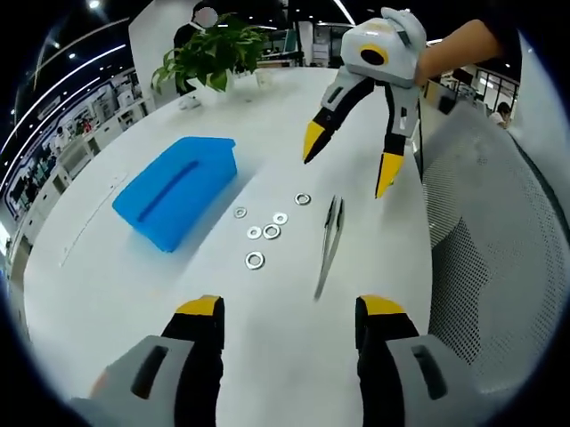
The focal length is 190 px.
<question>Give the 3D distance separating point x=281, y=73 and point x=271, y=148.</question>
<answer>108.8 centimeters</answer>
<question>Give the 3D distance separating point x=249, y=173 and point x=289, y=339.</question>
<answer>22.2 centimeters</answer>
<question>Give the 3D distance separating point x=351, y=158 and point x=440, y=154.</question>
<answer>17.5 centimeters</answer>
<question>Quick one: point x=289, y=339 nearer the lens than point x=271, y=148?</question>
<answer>Yep</answer>
